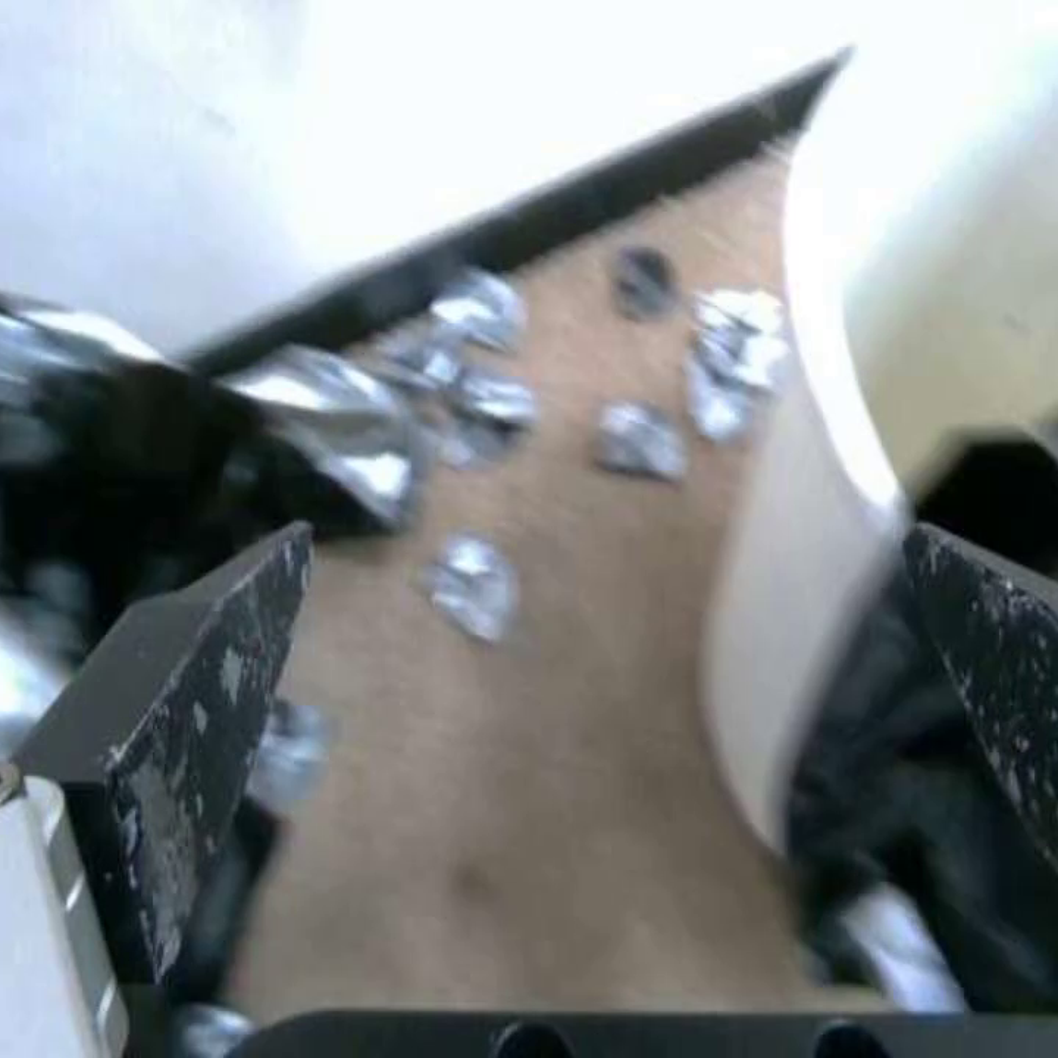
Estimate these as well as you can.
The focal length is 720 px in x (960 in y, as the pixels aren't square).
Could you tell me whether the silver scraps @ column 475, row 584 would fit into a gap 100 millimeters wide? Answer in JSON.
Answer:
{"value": true}
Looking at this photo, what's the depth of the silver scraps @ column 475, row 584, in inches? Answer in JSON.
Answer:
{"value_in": 19.3}
